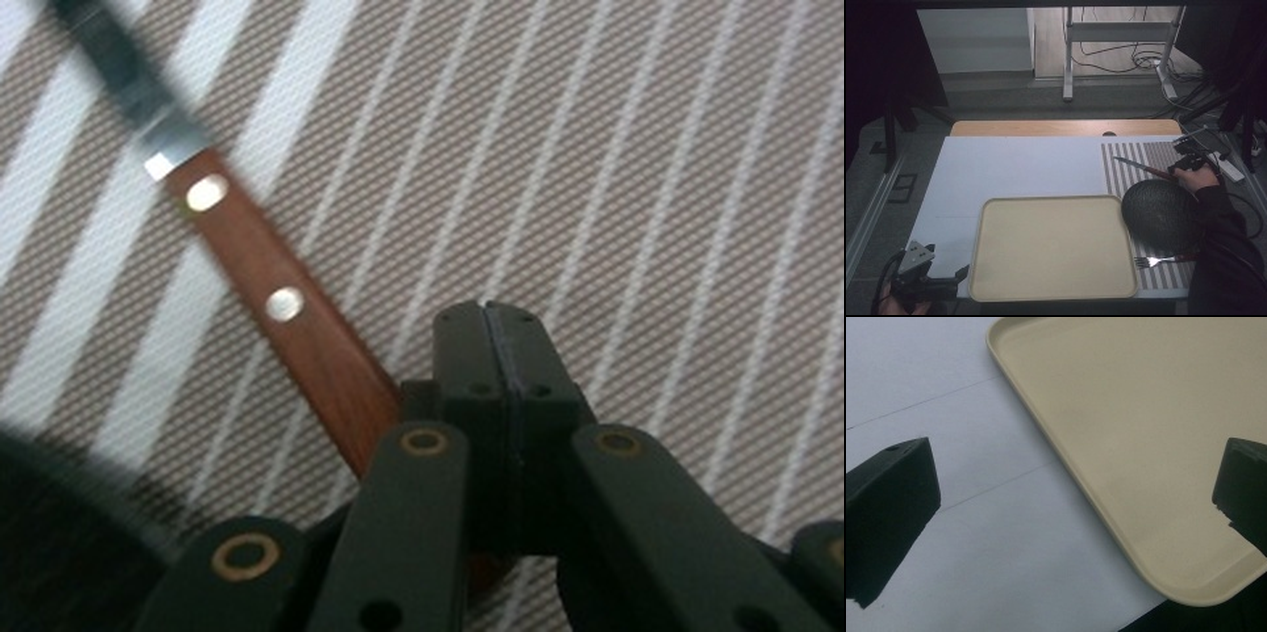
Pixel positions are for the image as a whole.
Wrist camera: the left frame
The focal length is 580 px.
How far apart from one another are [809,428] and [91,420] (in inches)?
5.65

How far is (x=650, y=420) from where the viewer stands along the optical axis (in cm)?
11.2

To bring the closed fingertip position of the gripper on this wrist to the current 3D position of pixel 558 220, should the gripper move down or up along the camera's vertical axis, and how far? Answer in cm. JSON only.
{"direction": "up", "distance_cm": 2.6}

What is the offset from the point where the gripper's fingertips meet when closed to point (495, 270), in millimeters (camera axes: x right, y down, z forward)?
(5, -16, 5)

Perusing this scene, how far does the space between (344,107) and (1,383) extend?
0.09 meters

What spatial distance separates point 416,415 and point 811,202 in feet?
0.32

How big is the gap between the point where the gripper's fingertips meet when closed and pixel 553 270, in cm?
2.3

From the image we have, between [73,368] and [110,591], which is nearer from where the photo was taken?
[110,591]

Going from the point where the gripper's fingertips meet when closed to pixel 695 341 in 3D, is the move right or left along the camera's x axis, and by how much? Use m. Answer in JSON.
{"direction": "right", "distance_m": 0.044}

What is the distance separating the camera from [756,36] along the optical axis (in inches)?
4.83

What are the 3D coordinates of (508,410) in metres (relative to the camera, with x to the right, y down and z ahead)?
(0.011, 0.012, 0.073)

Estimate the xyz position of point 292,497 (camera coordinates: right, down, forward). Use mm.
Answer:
(-26, 36, 113)

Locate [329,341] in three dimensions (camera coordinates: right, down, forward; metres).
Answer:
(-0.015, 0.004, 0.095)

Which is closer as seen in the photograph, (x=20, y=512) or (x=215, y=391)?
(x=20, y=512)

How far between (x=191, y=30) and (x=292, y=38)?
23mm

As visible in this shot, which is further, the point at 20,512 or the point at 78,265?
the point at 78,265

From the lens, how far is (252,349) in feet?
0.39

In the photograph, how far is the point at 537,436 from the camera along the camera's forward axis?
0.241 feet

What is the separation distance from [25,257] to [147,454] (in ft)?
0.17

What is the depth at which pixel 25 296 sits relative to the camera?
0.400 ft

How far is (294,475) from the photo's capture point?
0.372 ft

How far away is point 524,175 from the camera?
12.0 centimetres

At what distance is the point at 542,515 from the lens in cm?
7.5

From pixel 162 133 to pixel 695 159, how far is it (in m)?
0.11

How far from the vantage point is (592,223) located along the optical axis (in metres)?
0.12
